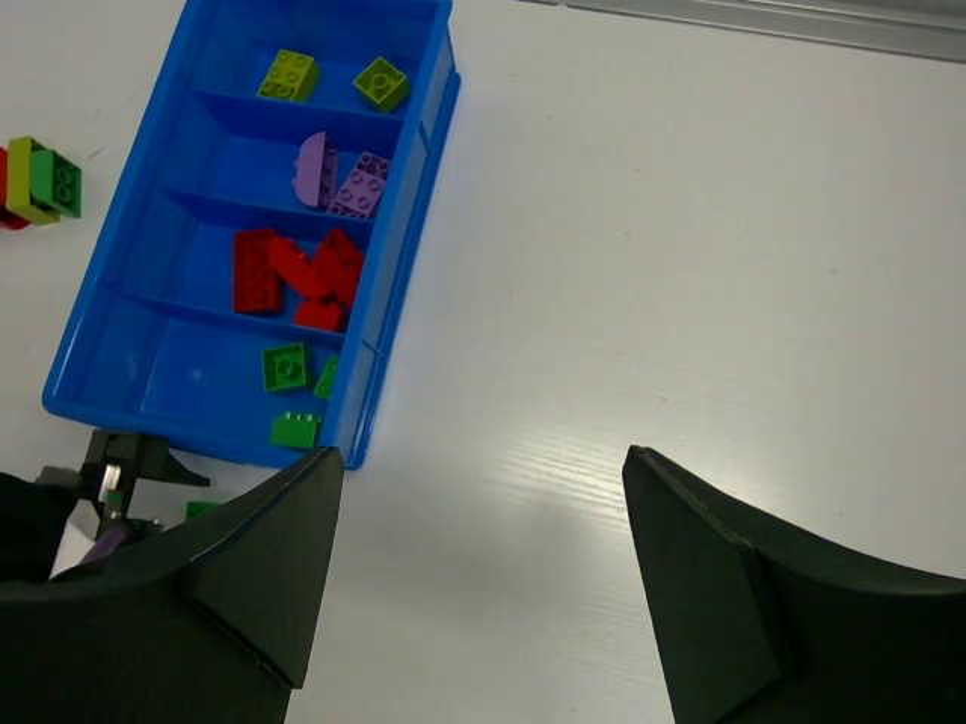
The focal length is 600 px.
Question: Taking the red lego at pixel <260, 294> as the starting point, is the small green brick at pixel <293, 430> up or down in the frame?
Answer: down

Question: Is the green lego at pixel <384, 83> beyond a 8 inches straight-line reach from the fingertips of the gripper? Answer yes or no.
Answer: yes

Question: Does the small green brick at pixel <293, 430> have to shift right to be in line with the gripper, which stays put? Answer yes or no.
Answer: yes

Question: is the red lego at pixel <260, 294> on the left of the claw? Answer yes or no.
Answer: yes

